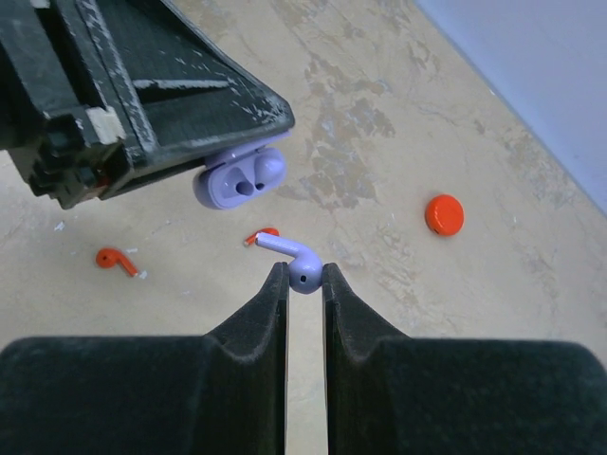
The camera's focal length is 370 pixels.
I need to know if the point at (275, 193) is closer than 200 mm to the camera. No.
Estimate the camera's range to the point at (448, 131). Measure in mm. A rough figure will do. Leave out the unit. 478
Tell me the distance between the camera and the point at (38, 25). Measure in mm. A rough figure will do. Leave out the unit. 93
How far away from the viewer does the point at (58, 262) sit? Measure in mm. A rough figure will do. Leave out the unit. 280
